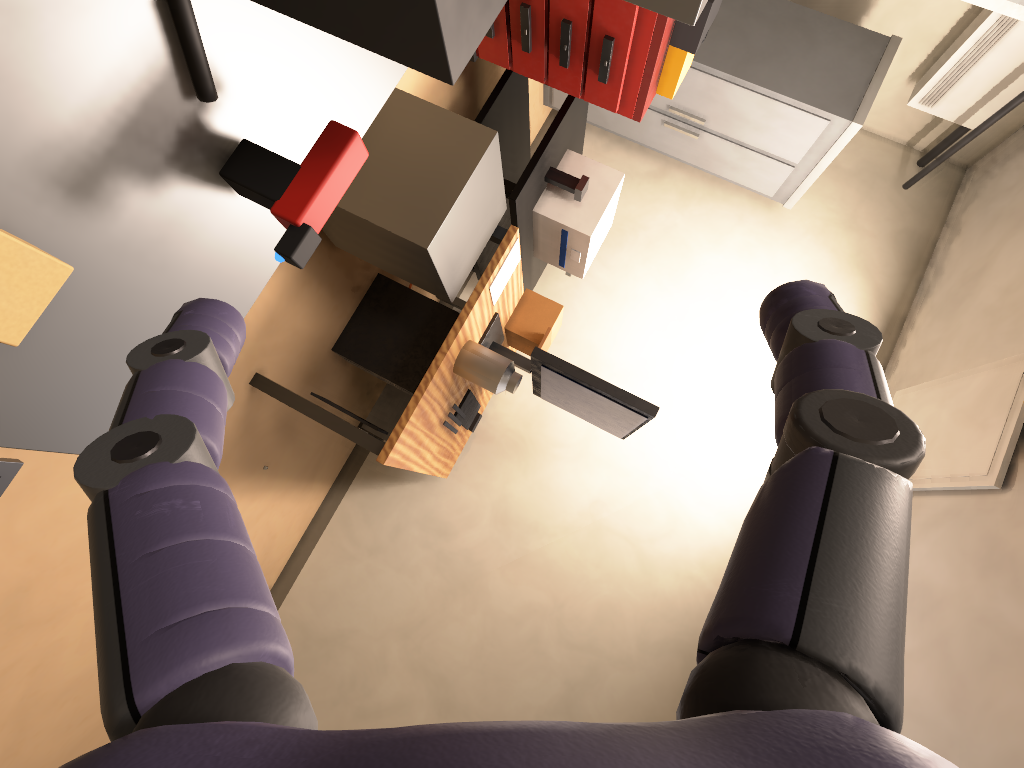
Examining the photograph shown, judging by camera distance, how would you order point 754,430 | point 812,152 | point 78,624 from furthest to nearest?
point 754,430 → point 812,152 → point 78,624

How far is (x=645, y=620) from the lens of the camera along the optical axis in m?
3.426

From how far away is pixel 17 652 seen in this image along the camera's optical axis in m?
1.803

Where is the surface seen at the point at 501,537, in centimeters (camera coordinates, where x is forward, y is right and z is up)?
(358.6, -7.2, -105.5)

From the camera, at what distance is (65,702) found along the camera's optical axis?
2.160 metres

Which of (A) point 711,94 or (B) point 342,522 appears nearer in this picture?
(A) point 711,94

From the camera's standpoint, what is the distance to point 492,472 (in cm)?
368.5

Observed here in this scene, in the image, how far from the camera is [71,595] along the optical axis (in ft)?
6.268

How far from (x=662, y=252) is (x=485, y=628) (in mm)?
2983

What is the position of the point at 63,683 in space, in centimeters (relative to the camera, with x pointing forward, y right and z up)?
(209.4, -179.9, -120.2)

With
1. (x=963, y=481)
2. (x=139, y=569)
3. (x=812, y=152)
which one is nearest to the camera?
(x=139, y=569)

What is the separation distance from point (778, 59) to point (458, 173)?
240.2 cm

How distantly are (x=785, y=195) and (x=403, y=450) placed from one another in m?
3.209

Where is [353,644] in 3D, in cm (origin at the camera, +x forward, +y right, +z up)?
(348.8, -105.9, -174.1)

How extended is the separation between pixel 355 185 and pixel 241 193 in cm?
128.1

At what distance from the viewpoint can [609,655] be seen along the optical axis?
11.128 feet

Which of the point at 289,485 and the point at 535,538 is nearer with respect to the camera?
the point at 289,485

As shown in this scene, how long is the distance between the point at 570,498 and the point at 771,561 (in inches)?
143.90

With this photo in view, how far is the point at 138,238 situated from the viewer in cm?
61.4

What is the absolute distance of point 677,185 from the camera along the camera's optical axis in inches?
160.93

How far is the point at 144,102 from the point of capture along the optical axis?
0.549 metres

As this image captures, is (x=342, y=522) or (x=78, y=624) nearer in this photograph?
(x=78, y=624)

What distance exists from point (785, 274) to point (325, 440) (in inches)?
136.53
